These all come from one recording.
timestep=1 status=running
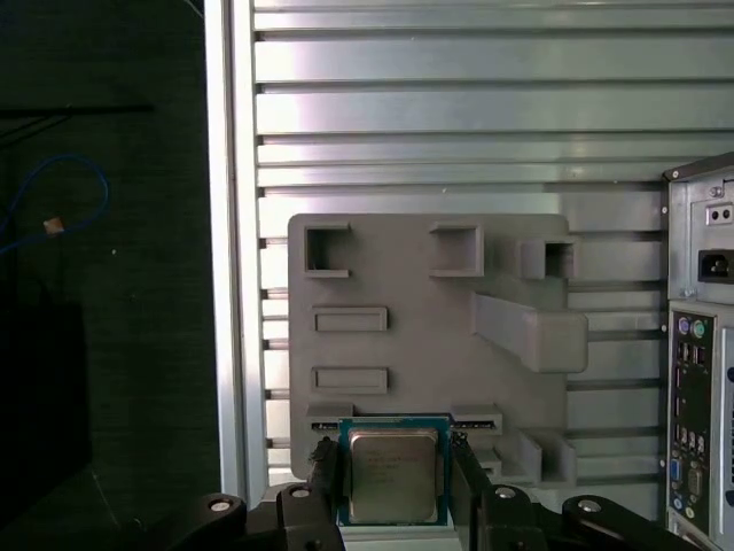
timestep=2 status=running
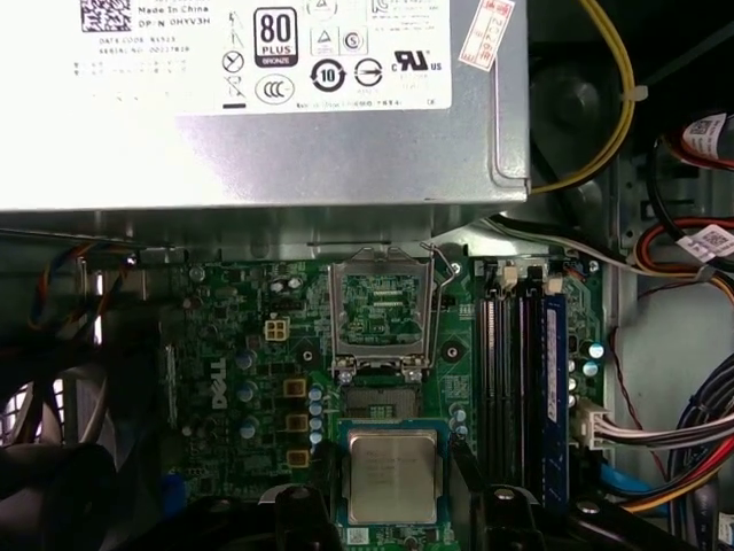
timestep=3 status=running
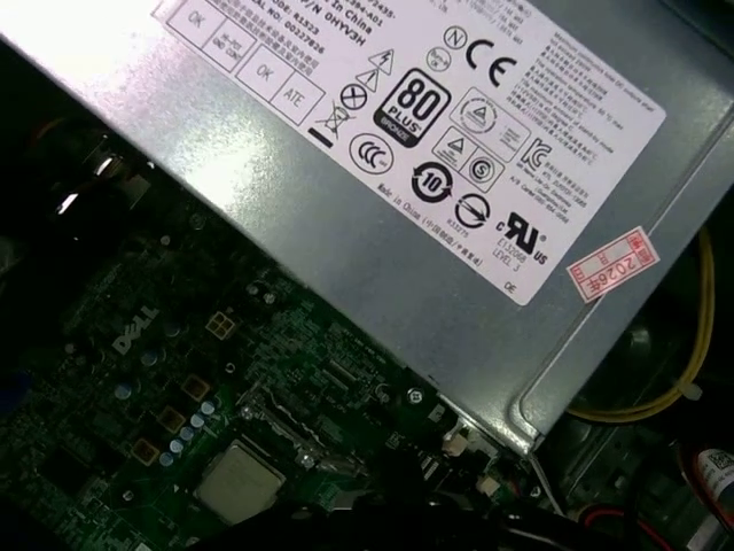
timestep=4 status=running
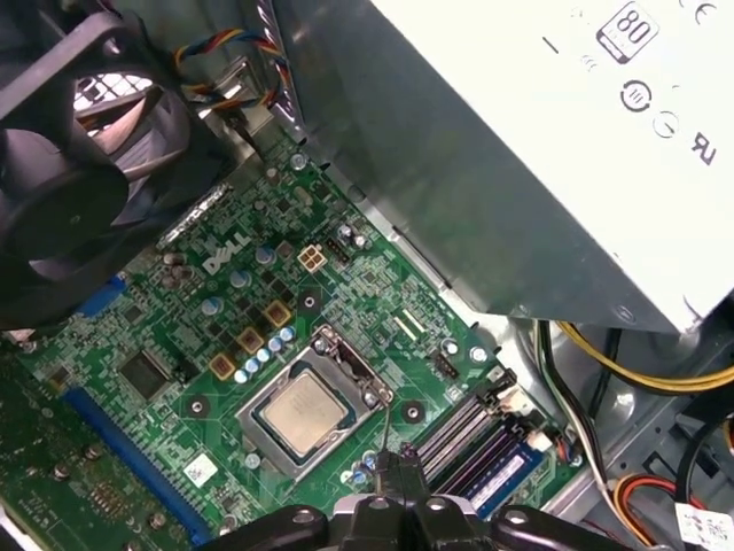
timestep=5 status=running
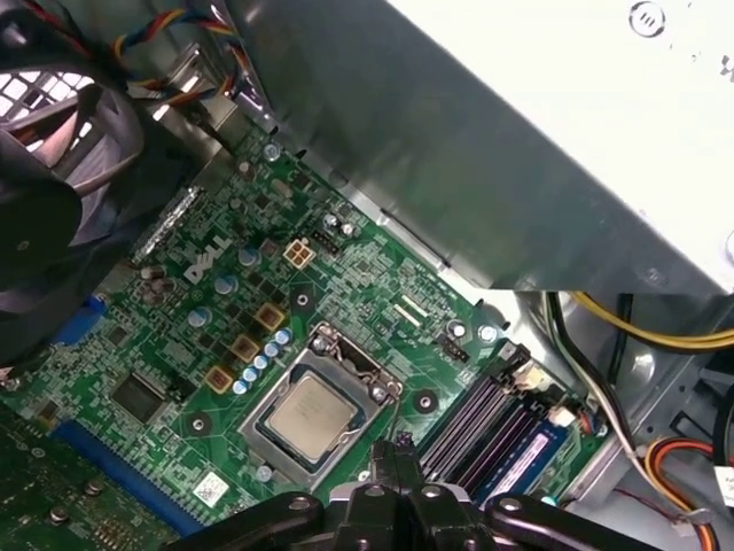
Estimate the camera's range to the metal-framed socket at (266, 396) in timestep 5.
about 8.2 inches
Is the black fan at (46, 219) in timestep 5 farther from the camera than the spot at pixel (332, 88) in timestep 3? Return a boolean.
true
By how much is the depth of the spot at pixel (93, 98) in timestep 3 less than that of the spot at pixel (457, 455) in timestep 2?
2.5 inches
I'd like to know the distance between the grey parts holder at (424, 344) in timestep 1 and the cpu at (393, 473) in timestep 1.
about 8.2 inches
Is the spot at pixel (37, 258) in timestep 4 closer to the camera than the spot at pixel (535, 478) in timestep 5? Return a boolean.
true
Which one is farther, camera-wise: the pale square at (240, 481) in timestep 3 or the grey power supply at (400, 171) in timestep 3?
the pale square
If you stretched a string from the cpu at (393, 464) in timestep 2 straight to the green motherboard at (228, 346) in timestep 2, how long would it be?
about 4.7 inches
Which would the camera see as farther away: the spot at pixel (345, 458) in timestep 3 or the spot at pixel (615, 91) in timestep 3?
the spot at pixel (345, 458) in timestep 3
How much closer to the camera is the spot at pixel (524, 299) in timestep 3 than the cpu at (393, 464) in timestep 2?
2.9 inches
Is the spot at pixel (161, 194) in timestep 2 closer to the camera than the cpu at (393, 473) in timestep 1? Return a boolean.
true
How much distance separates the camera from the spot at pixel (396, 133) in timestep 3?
about 3.0 inches
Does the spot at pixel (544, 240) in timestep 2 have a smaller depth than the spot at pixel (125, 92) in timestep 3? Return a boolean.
false
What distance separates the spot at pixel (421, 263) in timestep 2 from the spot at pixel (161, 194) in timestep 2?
about 6.3 inches
